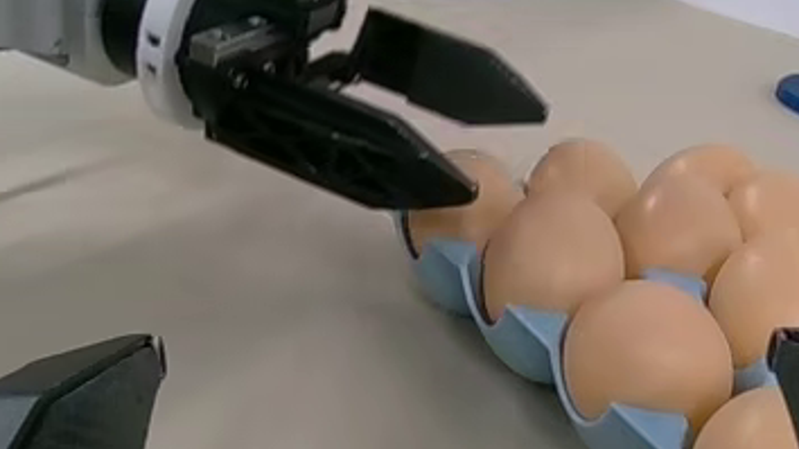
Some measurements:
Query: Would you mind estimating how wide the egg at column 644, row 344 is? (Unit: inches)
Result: 1.7 in
